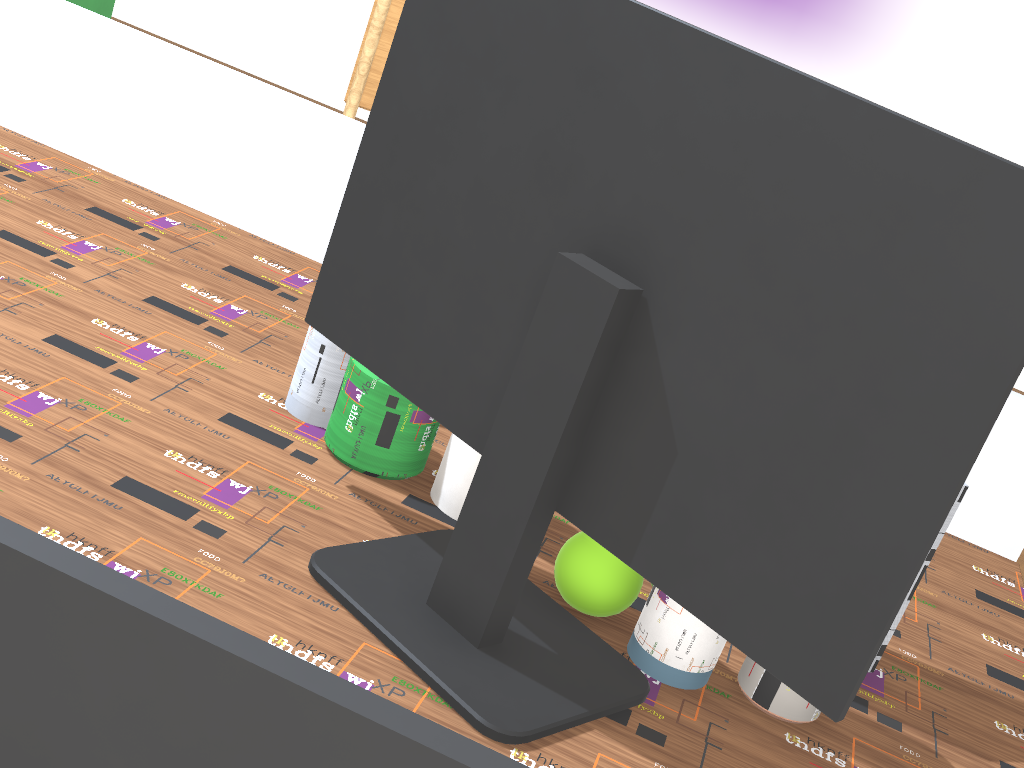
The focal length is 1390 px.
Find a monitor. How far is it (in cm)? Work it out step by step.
Pixel: (662, 344)
Edge pixels: (539, 738), (755, 52)
Span in the image = √((755 - 539)² + (738 - 52)²) = 719 px
Physical span ≈ 44.4 cm
Depth = focal length × physical span / span in the image = 1390 × 44.4 / 719 = 85.8 cm
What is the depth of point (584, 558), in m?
1.039
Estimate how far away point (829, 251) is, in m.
0.792
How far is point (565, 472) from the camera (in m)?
0.917
